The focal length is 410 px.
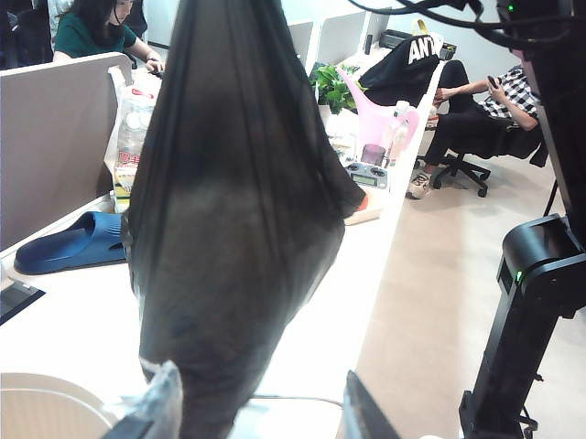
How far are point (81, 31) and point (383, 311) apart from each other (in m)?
1.89

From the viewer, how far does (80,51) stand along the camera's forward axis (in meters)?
1.85

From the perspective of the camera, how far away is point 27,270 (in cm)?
78.7

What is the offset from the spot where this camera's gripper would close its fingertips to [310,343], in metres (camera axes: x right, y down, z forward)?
(0.028, 0.190, 0.675)

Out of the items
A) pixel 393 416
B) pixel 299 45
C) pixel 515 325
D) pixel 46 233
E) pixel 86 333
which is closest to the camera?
pixel 515 325

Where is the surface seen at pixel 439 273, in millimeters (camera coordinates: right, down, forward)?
(800, 304, 2412)

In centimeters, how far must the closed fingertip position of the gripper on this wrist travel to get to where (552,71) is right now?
32.2

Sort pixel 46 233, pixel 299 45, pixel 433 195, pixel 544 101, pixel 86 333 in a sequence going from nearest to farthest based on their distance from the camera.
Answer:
pixel 544 101 → pixel 86 333 → pixel 46 233 → pixel 299 45 → pixel 433 195

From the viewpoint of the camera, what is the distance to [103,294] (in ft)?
2.61

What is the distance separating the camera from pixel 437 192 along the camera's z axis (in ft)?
11.15

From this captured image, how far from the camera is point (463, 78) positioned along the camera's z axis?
3581 millimetres

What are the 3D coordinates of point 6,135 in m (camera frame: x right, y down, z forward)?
(-0.511, -0.148, 0.724)

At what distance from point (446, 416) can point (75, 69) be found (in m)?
1.65

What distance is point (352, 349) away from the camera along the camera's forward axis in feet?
2.54

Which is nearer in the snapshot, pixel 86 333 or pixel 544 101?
pixel 544 101

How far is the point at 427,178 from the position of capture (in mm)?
3373

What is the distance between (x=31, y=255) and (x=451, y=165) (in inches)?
132.65

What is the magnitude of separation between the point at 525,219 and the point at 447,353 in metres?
1.80

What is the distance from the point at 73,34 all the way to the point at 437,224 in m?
2.39

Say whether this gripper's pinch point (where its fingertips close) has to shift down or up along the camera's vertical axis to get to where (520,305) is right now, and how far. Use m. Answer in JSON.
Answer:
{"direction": "down", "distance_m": 0.044}

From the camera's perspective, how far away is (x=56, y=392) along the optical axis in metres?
0.35

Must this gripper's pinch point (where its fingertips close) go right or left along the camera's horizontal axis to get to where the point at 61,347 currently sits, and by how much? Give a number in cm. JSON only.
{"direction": "left", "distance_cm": 38.0}

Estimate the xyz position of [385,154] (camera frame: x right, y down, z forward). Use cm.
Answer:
(30.2, -23.6, 147.5)

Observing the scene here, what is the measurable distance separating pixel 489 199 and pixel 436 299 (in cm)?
158.1

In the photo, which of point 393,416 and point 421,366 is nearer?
point 393,416

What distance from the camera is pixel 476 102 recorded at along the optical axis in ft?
11.47

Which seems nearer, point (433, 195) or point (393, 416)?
point (393, 416)
